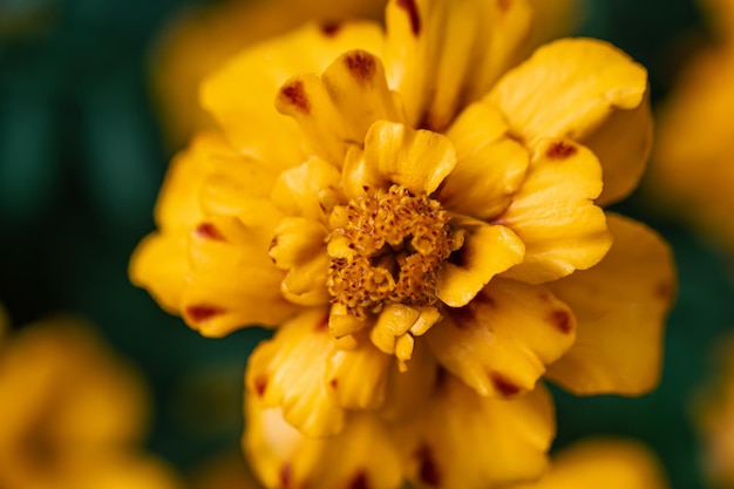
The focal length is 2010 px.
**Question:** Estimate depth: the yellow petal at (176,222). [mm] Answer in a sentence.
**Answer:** The depth is 164 mm.

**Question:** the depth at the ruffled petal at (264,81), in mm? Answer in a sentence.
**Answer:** I'd say 163 mm.

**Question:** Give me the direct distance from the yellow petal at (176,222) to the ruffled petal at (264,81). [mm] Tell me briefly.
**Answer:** Looks like 14 mm.

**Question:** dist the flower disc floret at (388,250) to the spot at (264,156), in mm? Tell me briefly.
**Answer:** Somewhere around 15 mm.

